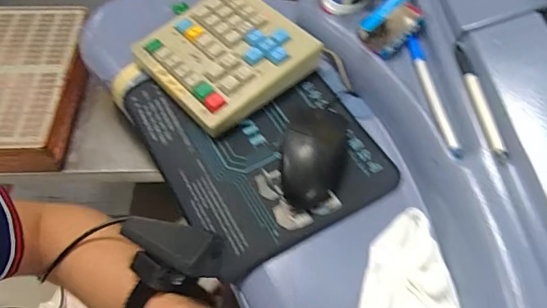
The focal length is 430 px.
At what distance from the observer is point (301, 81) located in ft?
1.568

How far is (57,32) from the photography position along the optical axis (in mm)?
614

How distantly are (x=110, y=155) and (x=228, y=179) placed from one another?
235 millimetres

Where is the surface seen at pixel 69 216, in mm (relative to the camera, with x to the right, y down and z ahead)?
(-176, 54, 368)

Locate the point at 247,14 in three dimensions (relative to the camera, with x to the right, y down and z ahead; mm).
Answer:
(-30, -162, 496)

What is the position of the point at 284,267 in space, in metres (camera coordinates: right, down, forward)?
(0.009, 0.100, 0.375)

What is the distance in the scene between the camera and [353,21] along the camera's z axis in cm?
48.1

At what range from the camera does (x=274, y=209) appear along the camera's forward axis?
1.308 ft

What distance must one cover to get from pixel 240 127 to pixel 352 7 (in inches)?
7.41

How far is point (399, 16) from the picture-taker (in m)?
0.470

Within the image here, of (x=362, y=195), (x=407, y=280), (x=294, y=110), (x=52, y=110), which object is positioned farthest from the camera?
(x=52, y=110)

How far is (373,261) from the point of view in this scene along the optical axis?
14.64 inches

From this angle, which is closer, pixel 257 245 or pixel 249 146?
pixel 257 245

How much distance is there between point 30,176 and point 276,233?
1.164 ft

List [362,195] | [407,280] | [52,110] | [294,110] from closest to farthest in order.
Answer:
1. [407,280]
2. [362,195]
3. [294,110]
4. [52,110]

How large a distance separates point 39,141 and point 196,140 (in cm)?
21.8

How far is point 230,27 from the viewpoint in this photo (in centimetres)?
48.7

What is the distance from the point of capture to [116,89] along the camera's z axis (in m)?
0.506

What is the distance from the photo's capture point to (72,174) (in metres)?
0.555

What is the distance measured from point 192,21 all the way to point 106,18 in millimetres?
153

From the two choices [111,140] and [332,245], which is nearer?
[332,245]

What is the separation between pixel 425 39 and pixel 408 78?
0.157 feet

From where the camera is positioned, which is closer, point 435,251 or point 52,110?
point 435,251
